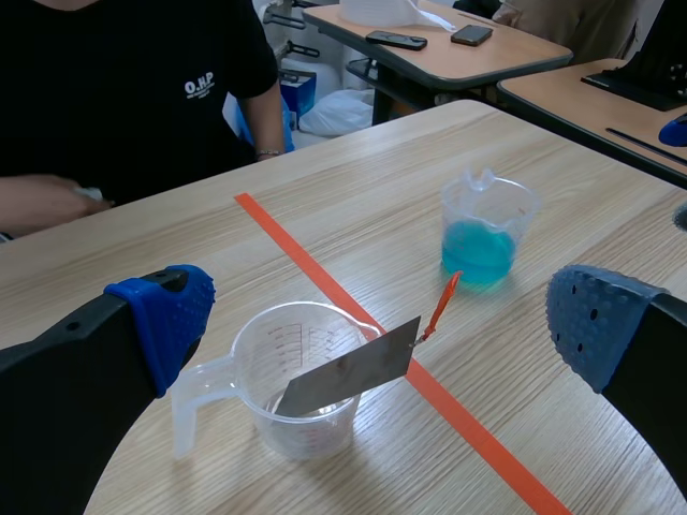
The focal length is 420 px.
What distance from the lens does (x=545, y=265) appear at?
0.481 metres

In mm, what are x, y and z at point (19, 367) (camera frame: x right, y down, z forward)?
(-48, 15, 61)

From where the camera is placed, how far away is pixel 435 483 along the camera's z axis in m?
0.303

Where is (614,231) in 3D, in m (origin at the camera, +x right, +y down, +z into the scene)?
(0.340, -0.045, 0.533)

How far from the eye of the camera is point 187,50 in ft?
1.850

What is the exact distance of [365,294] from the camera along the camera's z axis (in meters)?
0.438

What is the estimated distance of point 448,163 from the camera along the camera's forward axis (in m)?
0.644

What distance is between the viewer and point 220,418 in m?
0.334

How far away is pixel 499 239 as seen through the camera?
1.321 feet

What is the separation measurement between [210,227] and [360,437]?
0.312m

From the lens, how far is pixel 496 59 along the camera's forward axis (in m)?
1.040

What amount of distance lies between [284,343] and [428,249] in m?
0.236

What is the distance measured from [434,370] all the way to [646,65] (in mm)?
879

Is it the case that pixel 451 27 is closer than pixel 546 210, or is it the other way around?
pixel 546 210

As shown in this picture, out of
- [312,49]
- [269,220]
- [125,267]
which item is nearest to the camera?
[125,267]

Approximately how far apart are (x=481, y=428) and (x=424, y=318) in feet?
0.388

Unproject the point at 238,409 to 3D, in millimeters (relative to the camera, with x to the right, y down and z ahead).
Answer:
(-88, 115, 340)

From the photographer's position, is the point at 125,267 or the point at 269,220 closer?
the point at 125,267

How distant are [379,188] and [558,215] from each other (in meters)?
0.240

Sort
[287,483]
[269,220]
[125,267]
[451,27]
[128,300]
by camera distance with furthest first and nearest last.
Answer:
[451,27]
[269,220]
[125,267]
[287,483]
[128,300]

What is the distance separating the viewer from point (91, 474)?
0.246 ft

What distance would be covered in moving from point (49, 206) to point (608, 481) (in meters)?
0.673

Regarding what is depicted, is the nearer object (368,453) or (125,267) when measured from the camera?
(368,453)
